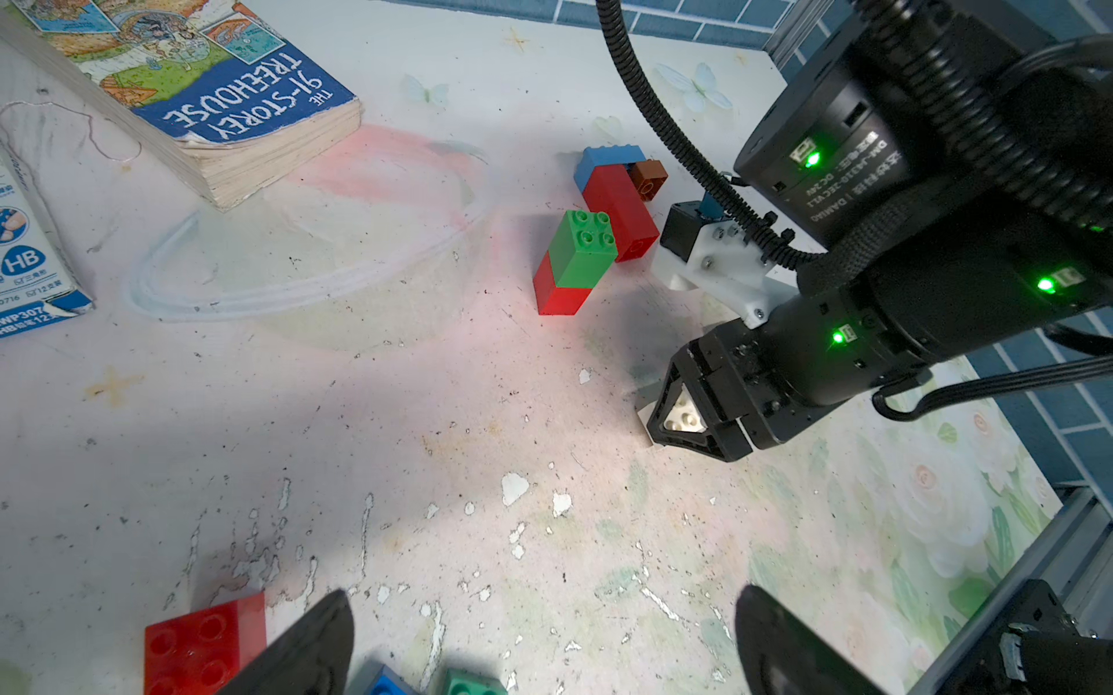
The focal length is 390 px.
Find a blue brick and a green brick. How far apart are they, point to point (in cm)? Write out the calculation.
Blue brick: at (628, 153), depth ~ 37.3 cm
Green brick: at (581, 249), depth ~ 25.5 cm
Offset across the image ~ 13.3 cm
Depth offset = 37.3 - 25.5 = 11.8 cm
Total distance = sqrt(offset across the image**2 + depth offset**2) = sqrt(13.3**2 + 11.8**2) = 17.8 cm
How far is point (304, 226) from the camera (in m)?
0.279
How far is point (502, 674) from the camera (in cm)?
22.4
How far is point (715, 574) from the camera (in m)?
0.286
